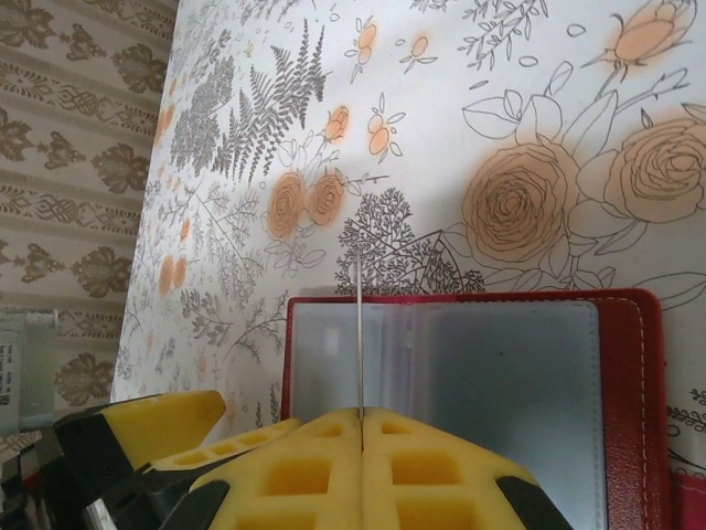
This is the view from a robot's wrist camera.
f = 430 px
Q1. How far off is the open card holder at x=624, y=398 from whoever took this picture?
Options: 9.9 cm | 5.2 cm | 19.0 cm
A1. 9.9 cm

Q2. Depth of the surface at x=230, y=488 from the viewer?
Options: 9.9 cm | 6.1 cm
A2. 6.1 cm

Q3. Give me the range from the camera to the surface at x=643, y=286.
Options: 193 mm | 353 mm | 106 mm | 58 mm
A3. 106 mm

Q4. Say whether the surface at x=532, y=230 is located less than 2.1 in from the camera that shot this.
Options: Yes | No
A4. No

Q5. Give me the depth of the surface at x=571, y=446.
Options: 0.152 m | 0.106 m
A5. 0.106 m

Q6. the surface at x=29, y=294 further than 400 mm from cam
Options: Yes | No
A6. Yes

